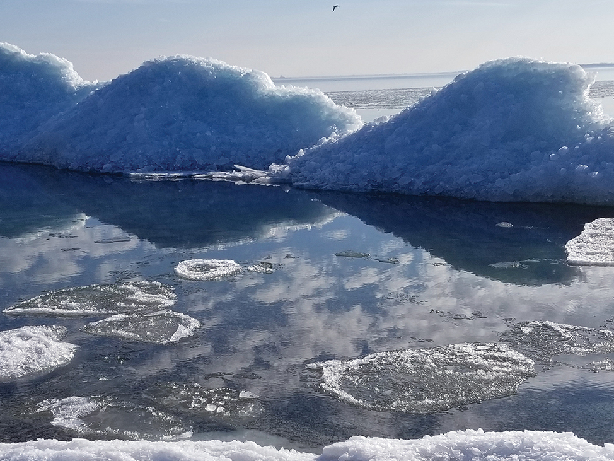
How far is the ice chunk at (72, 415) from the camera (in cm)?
457.0
